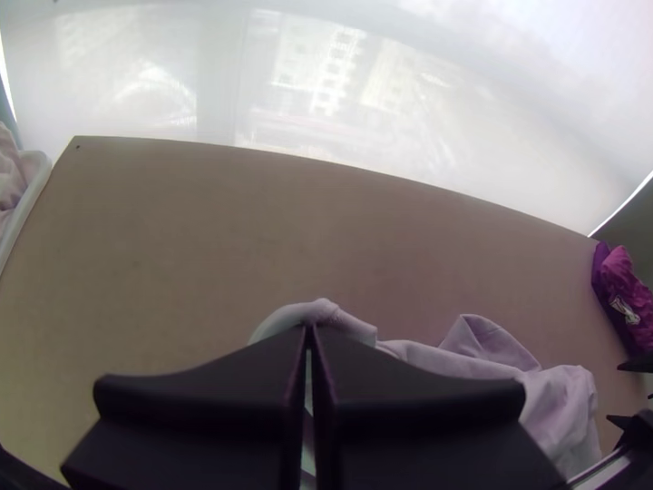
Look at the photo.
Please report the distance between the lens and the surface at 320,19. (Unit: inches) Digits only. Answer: 17.1
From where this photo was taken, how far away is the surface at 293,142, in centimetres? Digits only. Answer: 64.6
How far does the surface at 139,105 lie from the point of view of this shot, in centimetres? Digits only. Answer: 52.1
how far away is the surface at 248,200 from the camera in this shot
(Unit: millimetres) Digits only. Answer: 352
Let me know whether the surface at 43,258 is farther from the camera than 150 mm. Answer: Yes.
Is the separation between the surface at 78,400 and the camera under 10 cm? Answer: No.
